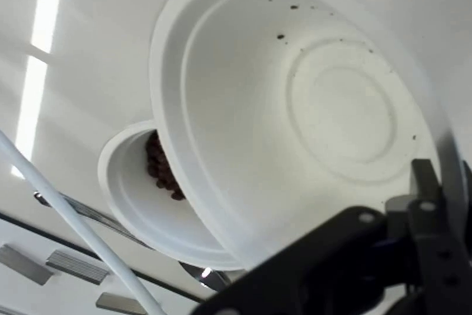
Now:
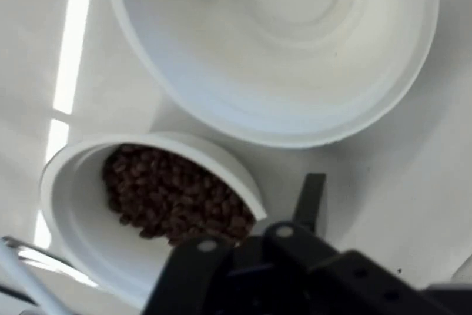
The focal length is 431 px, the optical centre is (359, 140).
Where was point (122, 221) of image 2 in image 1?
[159, 185]
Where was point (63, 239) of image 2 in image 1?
[113, 200]
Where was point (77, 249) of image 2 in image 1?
[124, 209]
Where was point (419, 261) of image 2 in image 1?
hidden
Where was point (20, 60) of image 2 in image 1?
[77, 45]
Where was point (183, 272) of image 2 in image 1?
on the gripper
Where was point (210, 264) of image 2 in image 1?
on the gripper
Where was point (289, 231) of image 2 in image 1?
on the gripper
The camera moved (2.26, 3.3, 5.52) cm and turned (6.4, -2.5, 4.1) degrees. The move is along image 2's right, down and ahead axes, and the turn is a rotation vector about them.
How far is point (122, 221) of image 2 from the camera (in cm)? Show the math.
Same point in image 1: (159, 185)
Lens distortion: small
Without the rotation = (159, 185) rotated by (-6.4, 2.5, -4.1) degrees = (183, 247)
Parallax in x = 183 - 122 = 61 px
Pixels from centre = 183 - 359 = -176 px
Depth = (focal length * move right - pixels from centre * move ahead) / parallax = (431 * 2.26 - (-176) * 5.52) / 61 = (974.06 - (-971.52)) / 61 = 1945.58 / 61 = 31.9 cm
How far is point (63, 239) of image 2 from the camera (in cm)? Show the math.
Same point in image 1: (113, 200)
Lens distortion: small
Without the rotation = (113, 200) rotated by (-6.4, 2.5, -4.1) degrees = (138, 265)
Parallax in x = 138 - 63 = 75 px
Pixels from centre = 138 - 359 = -221 px
Depth = (focal length * move right - pixels from centre * move ahead) / parallax = (431 * 2.26 - (-221) * 5.52) / 75 = (974.06 - (-1219.92)) / 75 = 2193.98 / 75 = 29.3 cm
